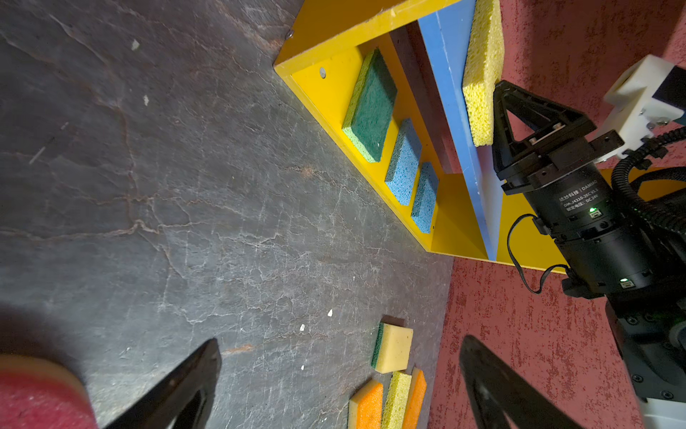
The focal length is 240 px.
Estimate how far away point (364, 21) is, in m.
0.159
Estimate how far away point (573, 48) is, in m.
0.404
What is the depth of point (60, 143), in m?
0.124
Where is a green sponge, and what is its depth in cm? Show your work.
Pixel: (370, 109)
Opposite edges: (359, 151), (383, 59)
Size in the image = sqrt((383 - 359)^2 + (151 - 59)^2) = 95 px
Actual size: about 11.9 cm
Distance = focal length * actual size / size in the image = 240 * 11.9 / 95 = 30.1 cm
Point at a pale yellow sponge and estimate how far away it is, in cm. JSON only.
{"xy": [487, 43], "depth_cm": 19.8}
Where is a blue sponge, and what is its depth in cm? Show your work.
Pixel: (401, 174)
Opposite edges: (395, 197), (413, 126)
Size in the image = sqrt((413 - 395)^2 + (197 - 126)^2) = 73 px
Actual size: about 12.3 cm
Distance = focal length * actual size / size in the image = 240 * 12.3 / 73 = 40.4 cm
